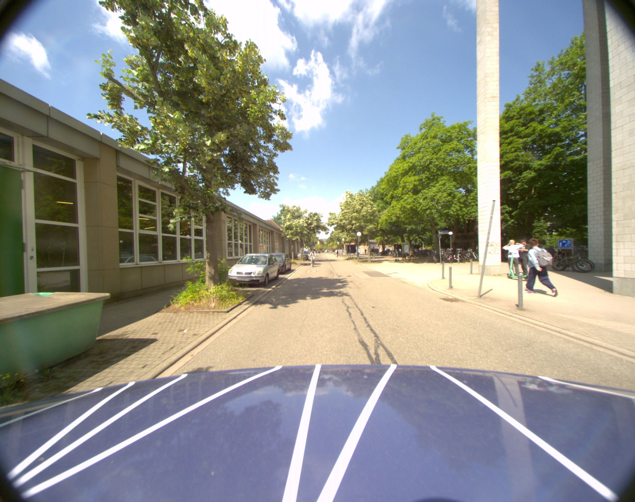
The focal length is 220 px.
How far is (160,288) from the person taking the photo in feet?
29.6

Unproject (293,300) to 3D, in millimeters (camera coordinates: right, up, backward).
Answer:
(-885, -1659, -7811)

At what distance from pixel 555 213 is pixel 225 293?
2504cm

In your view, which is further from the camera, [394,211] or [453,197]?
[394,211]

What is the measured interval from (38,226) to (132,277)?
283cm

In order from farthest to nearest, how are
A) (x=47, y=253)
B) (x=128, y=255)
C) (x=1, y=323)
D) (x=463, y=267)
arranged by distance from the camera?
(x=463, y=267) > (x=128, y=255) > (x=47, y=253) > (x=1, y=323)

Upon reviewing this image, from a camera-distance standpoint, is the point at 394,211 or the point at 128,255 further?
the point at 394,211

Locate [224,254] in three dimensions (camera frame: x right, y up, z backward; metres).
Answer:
(-5.97, -0.04, -14.12)

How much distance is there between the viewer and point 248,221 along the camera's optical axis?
778 inches

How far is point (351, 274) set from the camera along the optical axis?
14.8 m

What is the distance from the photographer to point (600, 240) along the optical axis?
437 inches

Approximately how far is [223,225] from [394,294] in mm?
10998

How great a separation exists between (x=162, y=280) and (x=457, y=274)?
15011 mm

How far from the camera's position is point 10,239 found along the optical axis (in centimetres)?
482

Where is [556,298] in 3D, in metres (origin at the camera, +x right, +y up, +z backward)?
(6.71, -1.28, -6.28)

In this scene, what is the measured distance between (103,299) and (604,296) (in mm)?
14449

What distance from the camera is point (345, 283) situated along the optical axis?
10896mm

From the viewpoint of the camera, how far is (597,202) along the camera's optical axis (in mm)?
11180

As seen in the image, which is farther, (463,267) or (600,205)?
(463,267)

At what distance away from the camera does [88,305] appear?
3.39 metres

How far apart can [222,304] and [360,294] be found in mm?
4792

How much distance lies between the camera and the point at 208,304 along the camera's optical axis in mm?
6303

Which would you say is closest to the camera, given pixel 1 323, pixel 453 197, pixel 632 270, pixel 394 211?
pixel 1 323
